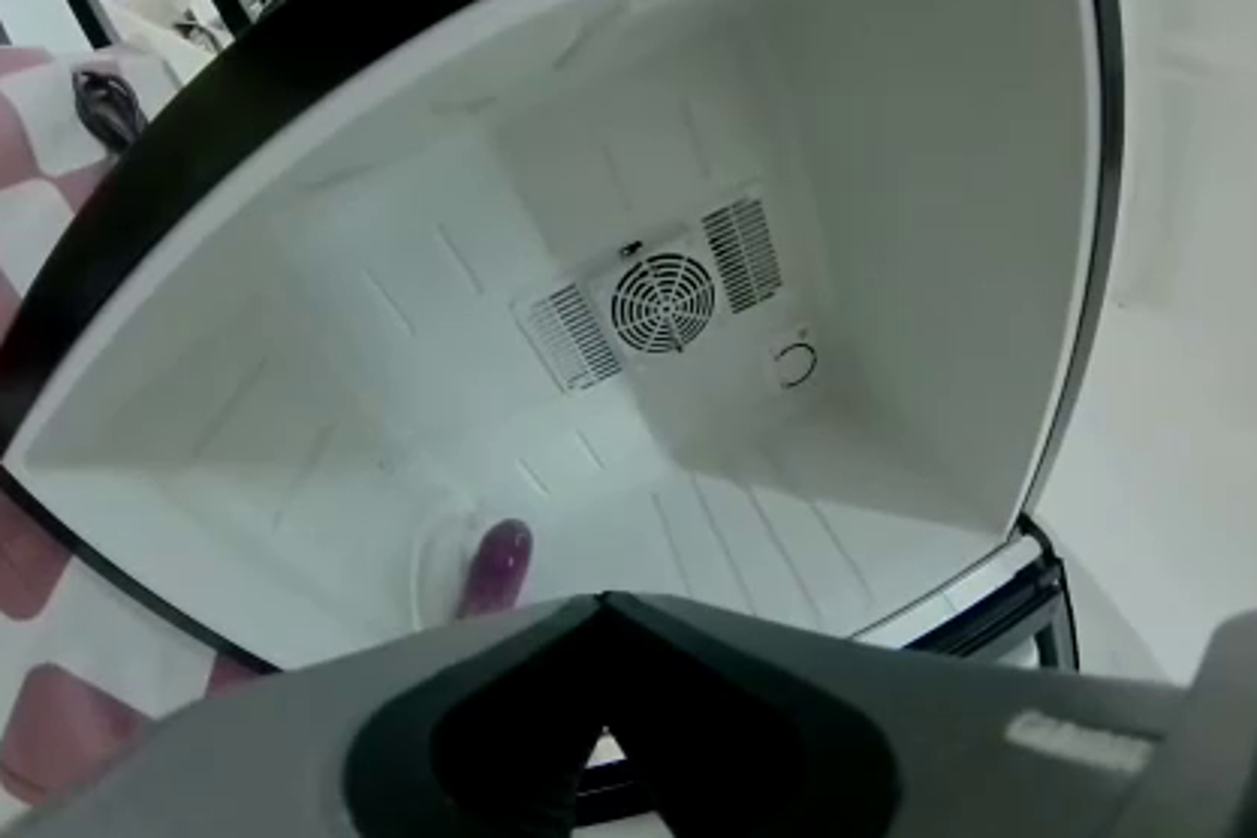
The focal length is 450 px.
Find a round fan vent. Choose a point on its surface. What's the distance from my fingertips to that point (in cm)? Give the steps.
Where the fingertips would meet: pixel (614, 591), depth ≈ 11.0 cm
Round fan vent: pixel (661, 305), depth ≈ 35.7 cm
Ahead = object depth - fingertip depth = 35.7 - 11.0 = 24.7 cm
Right of the fingertips ≈ 5.4 cm
Down from the fingertips ≈ -11.4 cm
Distance = sqrt(ahead^2 + right^2 + down^2) = sqrt(24.7^2 + 5.4^2 + (-11.4)^2) = 27.7 cm
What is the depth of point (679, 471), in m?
0.457
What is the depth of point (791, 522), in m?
0.364
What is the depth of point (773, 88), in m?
0.266
